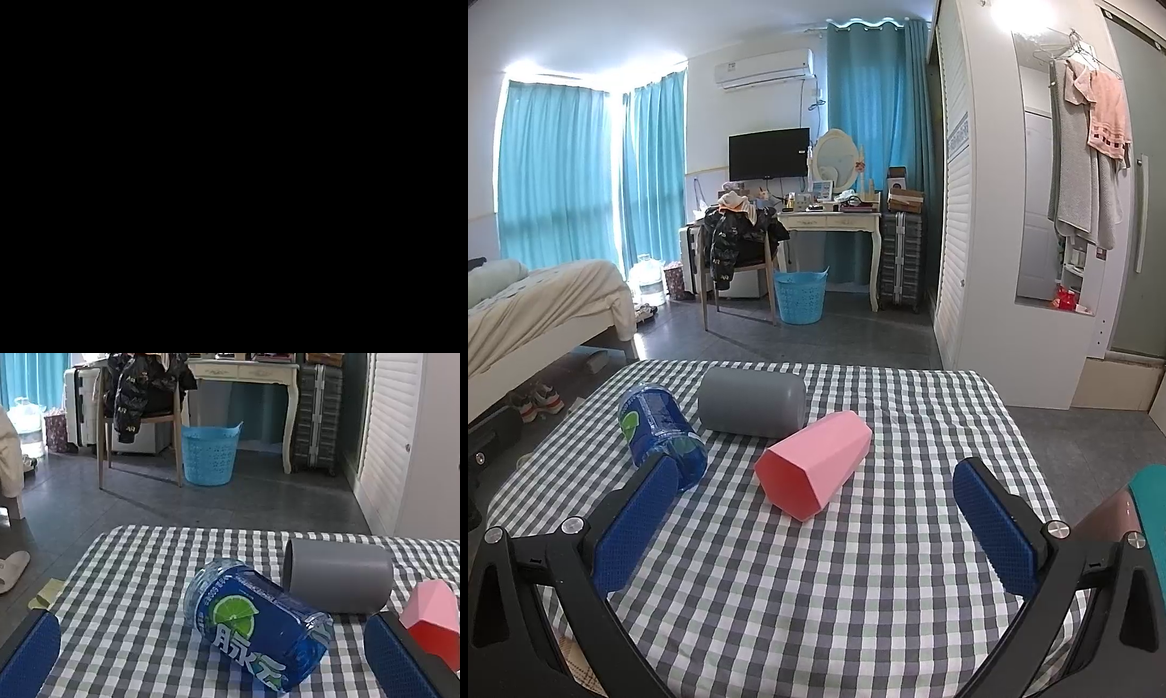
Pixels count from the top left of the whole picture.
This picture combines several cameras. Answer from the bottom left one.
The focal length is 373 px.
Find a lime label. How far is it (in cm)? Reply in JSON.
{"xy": [258, 629], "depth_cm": 24.8}
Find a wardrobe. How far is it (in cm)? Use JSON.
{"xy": [394, 366], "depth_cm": 136.6}
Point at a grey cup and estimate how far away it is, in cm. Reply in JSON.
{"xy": [340, 575], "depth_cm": 31.3}
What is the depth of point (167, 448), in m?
2.700
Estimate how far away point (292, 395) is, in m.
2.177
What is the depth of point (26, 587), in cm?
115.0
